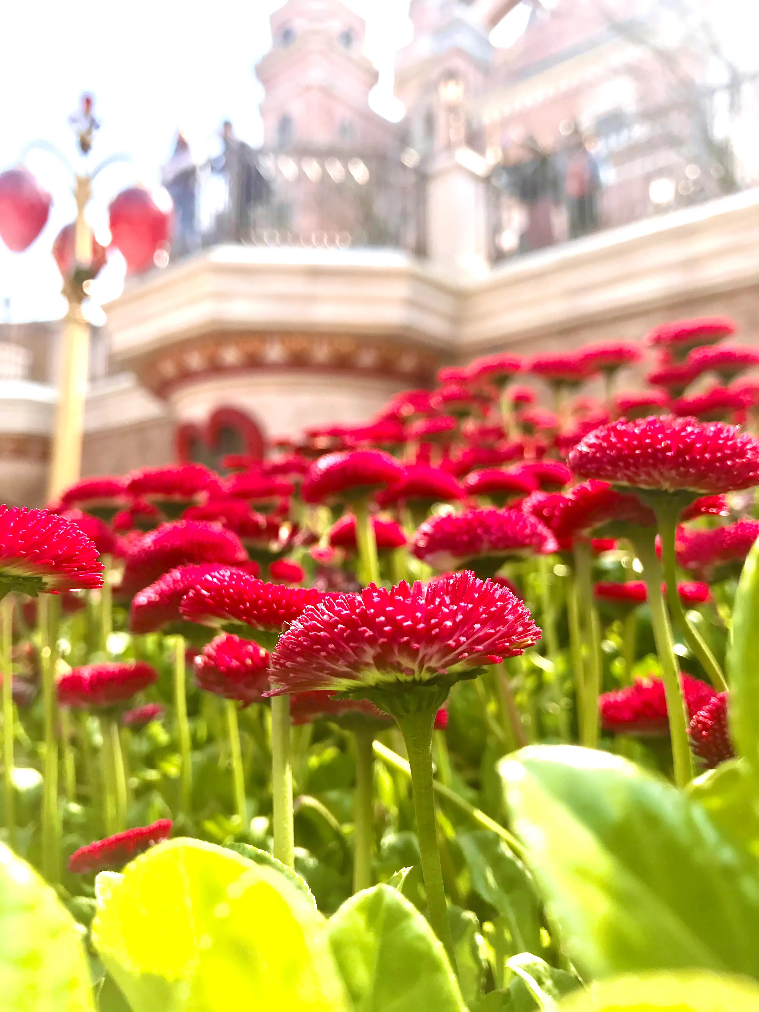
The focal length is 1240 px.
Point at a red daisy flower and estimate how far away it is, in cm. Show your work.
Position in the image: (401, 637)
Endpoints: (271, 659), (528, 614)
Span in the image = sqrt((528 - 271)**2 + (659 - 614)**2) = 261 px
Physical span ~ 4.5 cm
Distance from the camera = focal length * physical span / span in the image = 1240 * 4.5 / 261 = 21.4 cm
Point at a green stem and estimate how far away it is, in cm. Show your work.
Position in the image: (49, 740)
Endpoints: (49, 594), (51, 881)
Span in the image = sqrt((51 - 49)**2 + (881 - 594)**2) = 287 px
Physical span ~ 6.6 cm
Distance from the camera = focal length * physical span / span in the image = 1240 * 6.6 / 287 = 28.5 cm
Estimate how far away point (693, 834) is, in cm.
18.6
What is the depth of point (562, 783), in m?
0.19
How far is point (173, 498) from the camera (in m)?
0.33
